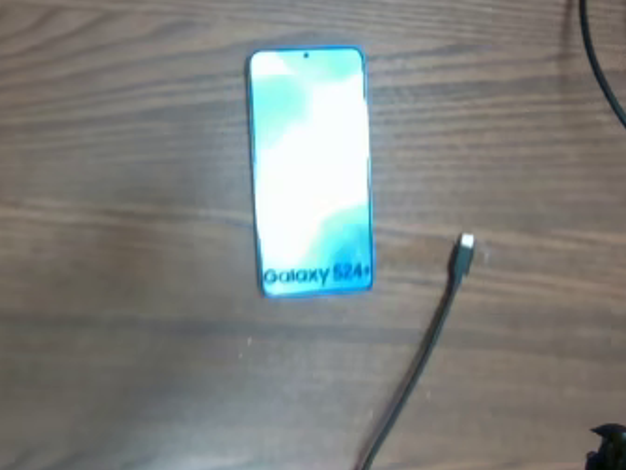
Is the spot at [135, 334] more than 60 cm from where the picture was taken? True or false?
false
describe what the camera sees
A phone with a bright blue-green display lies on a brown wood-grain surface near a black cable with a metal-tipped plug, with another dark cable and a dark object at the right edge.
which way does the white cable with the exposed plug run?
It's black, running down and left from the plug.
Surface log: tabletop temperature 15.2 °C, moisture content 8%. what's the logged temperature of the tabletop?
The tabletop is logged at 15.2 °C.
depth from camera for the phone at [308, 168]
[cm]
39.2 cm
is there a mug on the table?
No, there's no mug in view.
